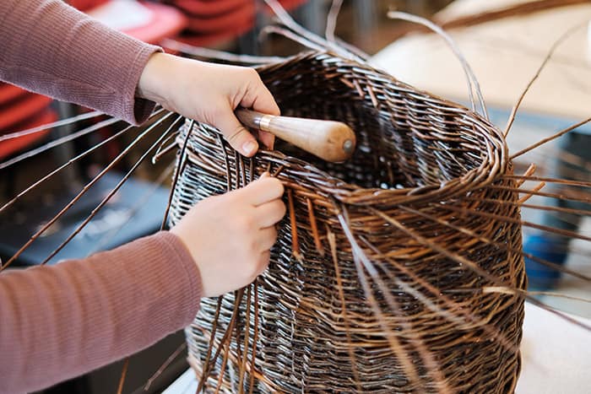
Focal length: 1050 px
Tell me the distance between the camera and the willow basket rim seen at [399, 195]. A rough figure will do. approx. 993 mm
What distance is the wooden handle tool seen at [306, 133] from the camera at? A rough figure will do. approx. 1052 mm
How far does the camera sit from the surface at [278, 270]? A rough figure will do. approx. 1083 mm
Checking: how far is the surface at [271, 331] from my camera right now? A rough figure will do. approx. 1113 mm
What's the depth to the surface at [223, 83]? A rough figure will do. approx. 1154 mm
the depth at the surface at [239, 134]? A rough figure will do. approx. 1111 mm
